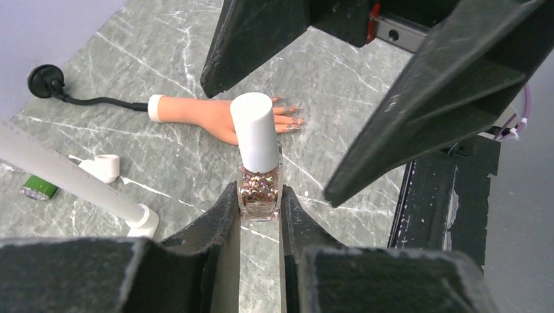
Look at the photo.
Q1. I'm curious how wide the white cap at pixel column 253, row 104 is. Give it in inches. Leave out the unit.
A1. 0.6

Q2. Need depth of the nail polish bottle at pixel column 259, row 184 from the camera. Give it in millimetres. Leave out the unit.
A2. 120

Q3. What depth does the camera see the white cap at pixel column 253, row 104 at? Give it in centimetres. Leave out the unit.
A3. 10.0

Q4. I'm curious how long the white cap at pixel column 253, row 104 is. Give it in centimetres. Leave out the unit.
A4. 3.2

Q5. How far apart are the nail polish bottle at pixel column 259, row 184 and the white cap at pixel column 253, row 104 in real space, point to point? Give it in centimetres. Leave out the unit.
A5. 3.6

